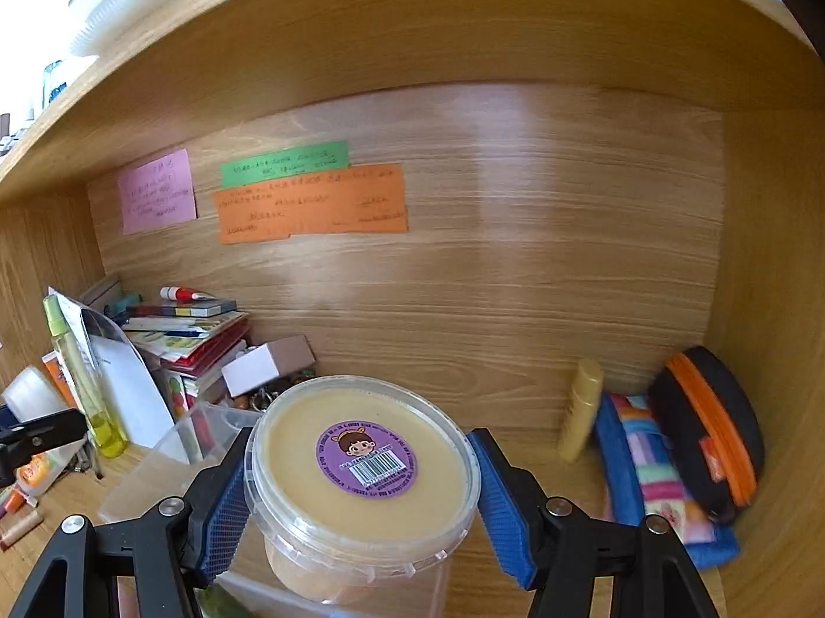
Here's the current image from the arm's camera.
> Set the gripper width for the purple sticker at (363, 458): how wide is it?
0.030 m
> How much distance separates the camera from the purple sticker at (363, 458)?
0.101 m
